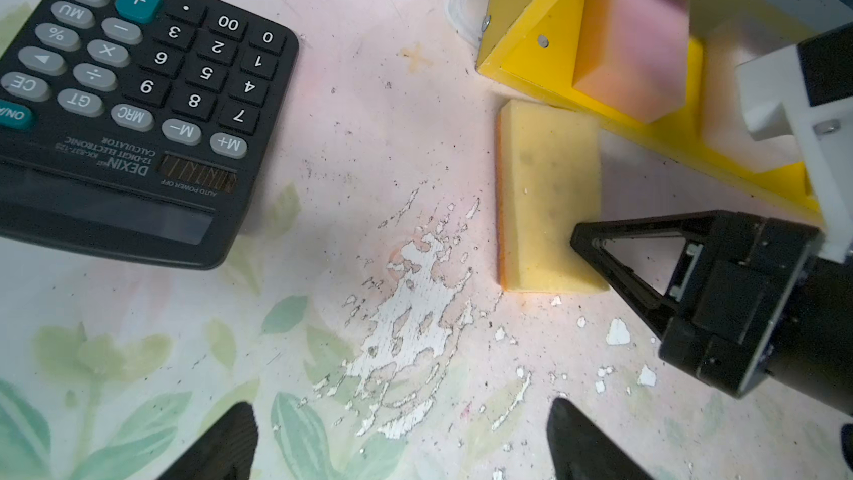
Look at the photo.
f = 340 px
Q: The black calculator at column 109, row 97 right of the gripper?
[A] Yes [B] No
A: [B]
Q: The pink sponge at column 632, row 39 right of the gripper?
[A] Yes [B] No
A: [A]
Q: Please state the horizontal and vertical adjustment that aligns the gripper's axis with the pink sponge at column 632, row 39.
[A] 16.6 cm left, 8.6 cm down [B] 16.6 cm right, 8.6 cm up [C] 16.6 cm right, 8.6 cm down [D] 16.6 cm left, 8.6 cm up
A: [B]
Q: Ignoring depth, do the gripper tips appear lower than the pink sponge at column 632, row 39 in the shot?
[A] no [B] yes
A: [B]
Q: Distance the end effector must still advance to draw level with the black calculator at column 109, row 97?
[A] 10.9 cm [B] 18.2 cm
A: [A]
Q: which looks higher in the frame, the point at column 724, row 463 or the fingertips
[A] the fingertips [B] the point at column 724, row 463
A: [A]
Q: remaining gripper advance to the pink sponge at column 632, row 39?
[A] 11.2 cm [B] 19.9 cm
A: [B]
